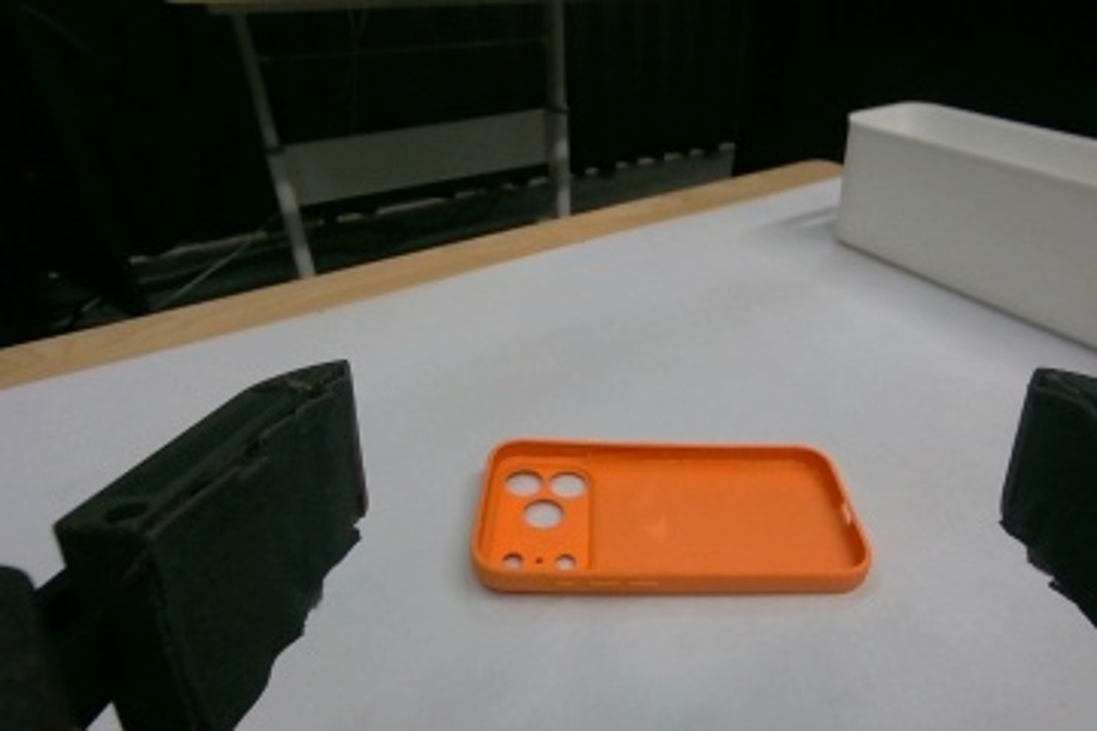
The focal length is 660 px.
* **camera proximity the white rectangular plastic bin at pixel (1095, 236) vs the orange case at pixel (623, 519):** The orange case
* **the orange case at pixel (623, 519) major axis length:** 15.4 centimeters
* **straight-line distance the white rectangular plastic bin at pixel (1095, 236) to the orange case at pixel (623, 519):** 31.4 centimeters
